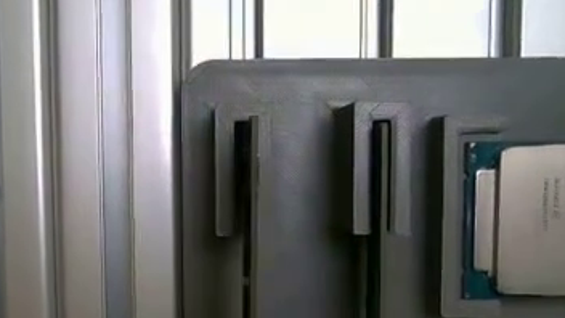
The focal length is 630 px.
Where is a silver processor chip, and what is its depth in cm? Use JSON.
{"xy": [562, 211], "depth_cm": 17.5}
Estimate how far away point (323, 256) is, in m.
0.190
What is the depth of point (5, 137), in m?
0.194
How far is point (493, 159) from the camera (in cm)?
17.6
